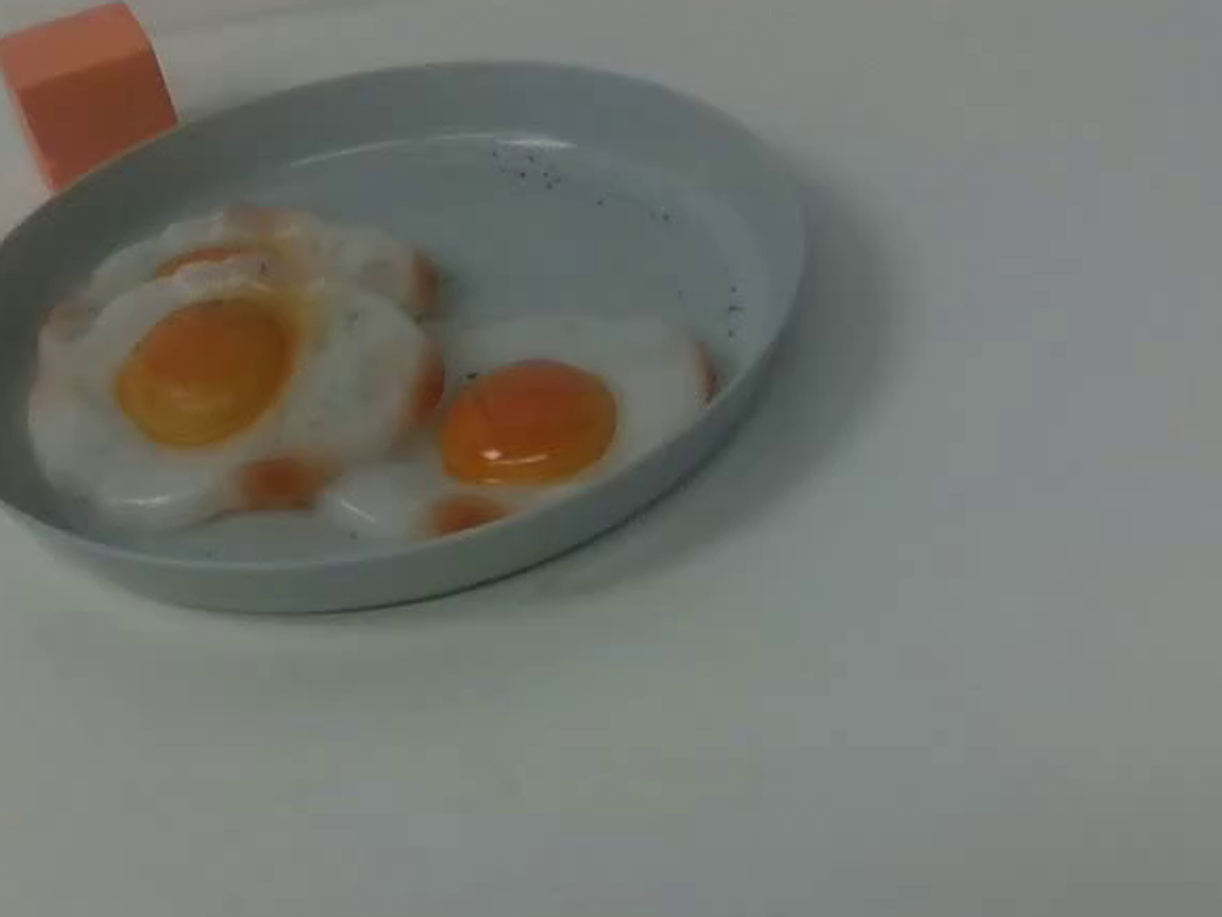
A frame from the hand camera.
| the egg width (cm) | 9 |
